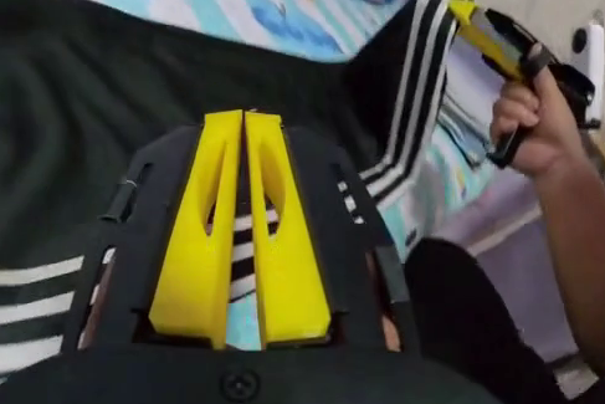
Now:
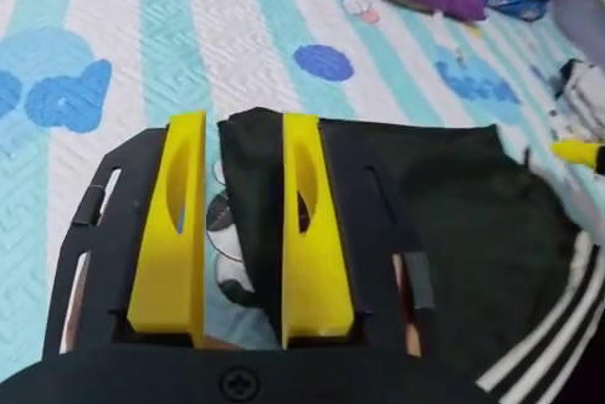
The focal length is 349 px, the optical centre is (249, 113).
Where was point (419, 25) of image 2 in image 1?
out of view
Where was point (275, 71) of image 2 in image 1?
out of view
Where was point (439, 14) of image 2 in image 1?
out of view
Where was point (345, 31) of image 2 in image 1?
out of view
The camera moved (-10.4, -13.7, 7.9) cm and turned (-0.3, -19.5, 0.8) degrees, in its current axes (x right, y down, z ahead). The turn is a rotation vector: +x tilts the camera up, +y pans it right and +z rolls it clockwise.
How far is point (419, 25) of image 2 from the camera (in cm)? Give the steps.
In image 1: out of view, so can't triangulate
Depth by eye ≈ 65.5 cm
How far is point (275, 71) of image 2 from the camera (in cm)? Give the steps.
In image 1: out of view, so can't triangulate
Depth by eye ≈ 42.3 cm
